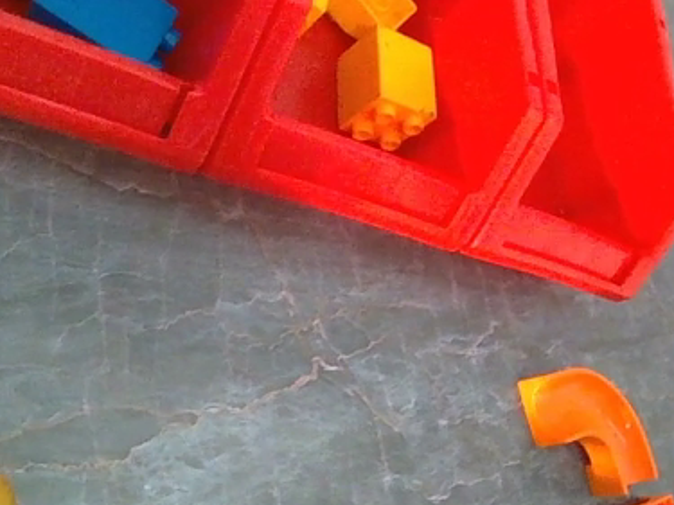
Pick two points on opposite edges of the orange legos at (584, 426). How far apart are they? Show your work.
Real size ~ 6.8 cm
Endpoints: (560, 371), (615, 495)
Apparent size = sqrt((615 - 560)**2 + (495 - 371)**2) = 136 px
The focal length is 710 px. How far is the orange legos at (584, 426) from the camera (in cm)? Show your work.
Depth = focal length * real size / apparent size = 710 * 6.8 / 136 = 35.5 cm
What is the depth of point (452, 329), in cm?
32.6
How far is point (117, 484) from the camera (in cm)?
21.7
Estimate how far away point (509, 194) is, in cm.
29.4
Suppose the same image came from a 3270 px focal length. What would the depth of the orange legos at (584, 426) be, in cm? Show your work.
Depth = focal length * real size / apparent size = 3270 * 6.8 / 136 = 163.5 cm
